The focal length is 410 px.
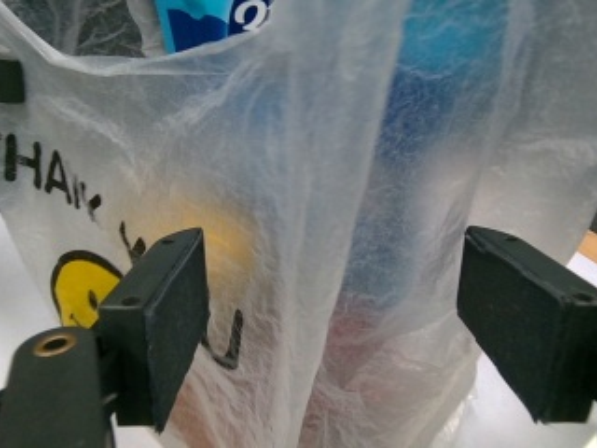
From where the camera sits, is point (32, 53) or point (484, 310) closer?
point (484, 310)

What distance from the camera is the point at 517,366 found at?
7.8cm

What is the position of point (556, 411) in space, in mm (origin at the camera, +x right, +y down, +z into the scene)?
(45, 33, 70)

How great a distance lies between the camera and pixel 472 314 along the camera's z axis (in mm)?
94

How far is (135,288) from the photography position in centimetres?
7.3

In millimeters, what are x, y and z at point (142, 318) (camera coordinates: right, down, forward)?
(-26, 16, 67)

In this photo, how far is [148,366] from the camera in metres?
0.068

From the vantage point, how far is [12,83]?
20.5 centimetres

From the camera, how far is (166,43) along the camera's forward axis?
8.94 inches

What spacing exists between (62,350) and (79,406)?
0.59 inches

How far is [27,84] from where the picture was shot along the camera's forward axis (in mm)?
204

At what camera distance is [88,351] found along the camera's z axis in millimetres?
62

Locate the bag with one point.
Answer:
(277, 140)

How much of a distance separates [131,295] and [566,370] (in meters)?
0.075

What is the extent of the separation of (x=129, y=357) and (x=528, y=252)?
8.0 centimetres

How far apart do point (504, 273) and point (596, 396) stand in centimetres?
2.5

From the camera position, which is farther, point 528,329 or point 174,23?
point 174,23

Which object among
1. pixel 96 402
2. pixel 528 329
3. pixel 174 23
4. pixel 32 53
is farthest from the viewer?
pixel 174 23
